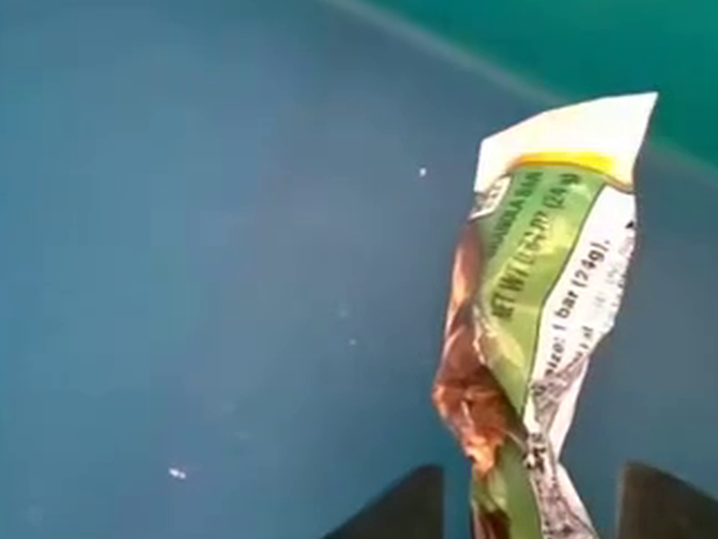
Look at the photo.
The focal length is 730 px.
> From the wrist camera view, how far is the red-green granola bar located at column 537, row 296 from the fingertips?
About 1.2 in straight-line.
